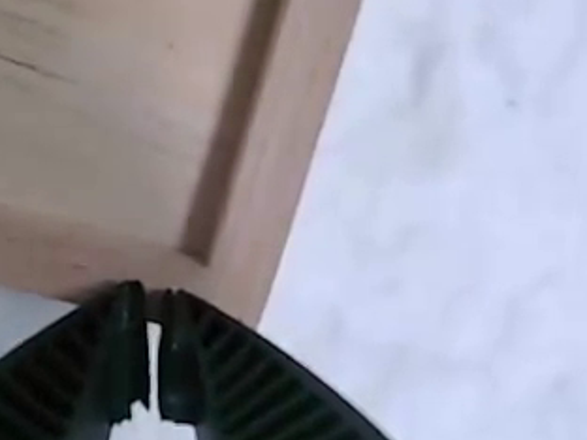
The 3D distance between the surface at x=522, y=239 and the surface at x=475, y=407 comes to 1.1 in.
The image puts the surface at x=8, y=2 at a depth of 4.6 in.
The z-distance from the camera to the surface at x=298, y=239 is 5.1 in.
